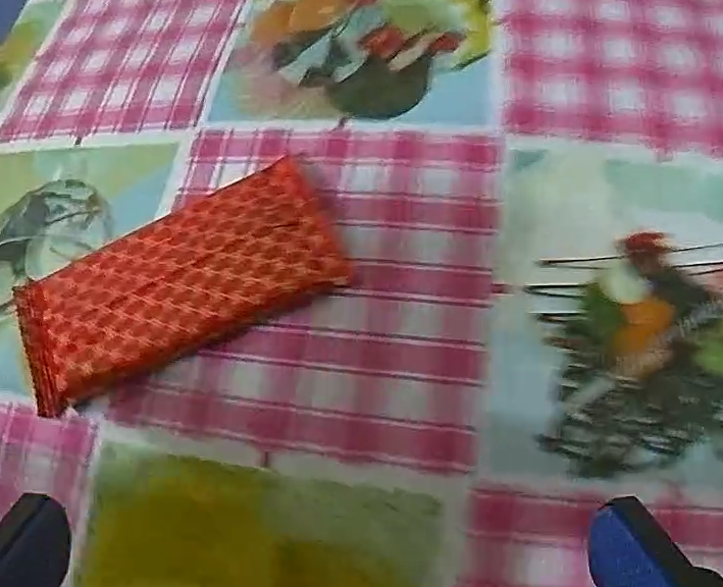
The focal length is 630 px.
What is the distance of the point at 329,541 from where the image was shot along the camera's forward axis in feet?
0.561

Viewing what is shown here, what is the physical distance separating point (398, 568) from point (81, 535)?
104 millimetres

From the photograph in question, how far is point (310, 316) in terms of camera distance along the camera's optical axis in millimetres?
204

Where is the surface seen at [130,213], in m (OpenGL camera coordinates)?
(-0.092, 0.032, -0.237)

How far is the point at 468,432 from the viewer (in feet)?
0.588

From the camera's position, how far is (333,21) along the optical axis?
0.853ft

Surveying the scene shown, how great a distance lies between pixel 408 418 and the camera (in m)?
0.184

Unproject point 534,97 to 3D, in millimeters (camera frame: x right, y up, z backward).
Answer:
(67, 75, -226)

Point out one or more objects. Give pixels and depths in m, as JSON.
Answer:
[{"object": "patterned checked cloth", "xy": [638, 55], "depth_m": 0.227}]

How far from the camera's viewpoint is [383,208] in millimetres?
218

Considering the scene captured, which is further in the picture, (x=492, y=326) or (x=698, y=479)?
(x=492, y=326)

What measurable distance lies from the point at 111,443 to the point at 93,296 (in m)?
0.053

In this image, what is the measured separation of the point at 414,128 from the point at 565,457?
0.129 meters

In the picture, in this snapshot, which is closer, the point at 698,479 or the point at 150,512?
the point at 698,479

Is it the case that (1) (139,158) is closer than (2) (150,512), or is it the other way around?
(2) (150,512)

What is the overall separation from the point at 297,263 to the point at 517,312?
7.3cm

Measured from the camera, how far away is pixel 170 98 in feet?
0.849

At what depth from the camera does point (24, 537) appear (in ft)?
0.280
